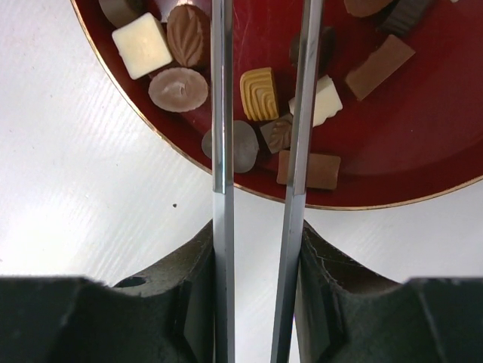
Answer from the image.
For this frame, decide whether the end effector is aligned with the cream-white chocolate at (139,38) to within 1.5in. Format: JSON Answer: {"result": false}
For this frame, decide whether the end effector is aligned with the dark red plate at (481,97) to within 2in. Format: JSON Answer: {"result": false}
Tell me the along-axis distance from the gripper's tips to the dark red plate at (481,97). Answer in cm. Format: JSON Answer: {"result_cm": 7.6}
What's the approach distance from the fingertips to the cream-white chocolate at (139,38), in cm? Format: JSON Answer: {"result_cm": 9.5}
